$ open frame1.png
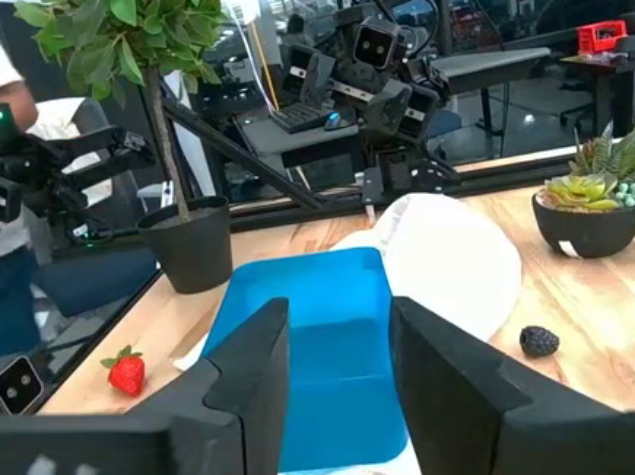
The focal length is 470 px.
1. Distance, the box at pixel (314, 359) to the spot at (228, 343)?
319 mm
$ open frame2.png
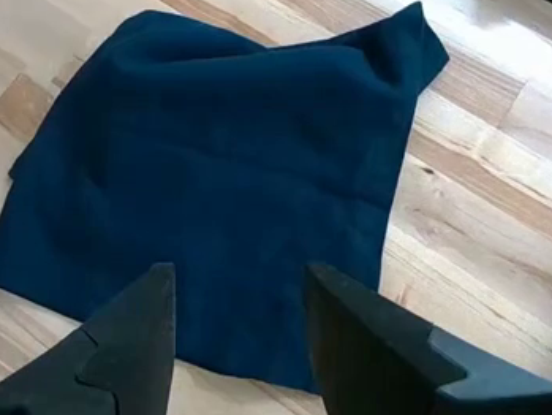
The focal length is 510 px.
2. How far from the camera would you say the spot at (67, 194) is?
300 mm
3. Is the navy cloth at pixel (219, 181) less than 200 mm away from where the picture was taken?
no
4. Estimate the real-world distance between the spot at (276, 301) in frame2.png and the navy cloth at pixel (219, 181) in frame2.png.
77 mm
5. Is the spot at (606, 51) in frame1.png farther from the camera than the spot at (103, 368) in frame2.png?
yes
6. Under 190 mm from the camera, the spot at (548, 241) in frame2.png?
no
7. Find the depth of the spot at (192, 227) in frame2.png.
301 mm
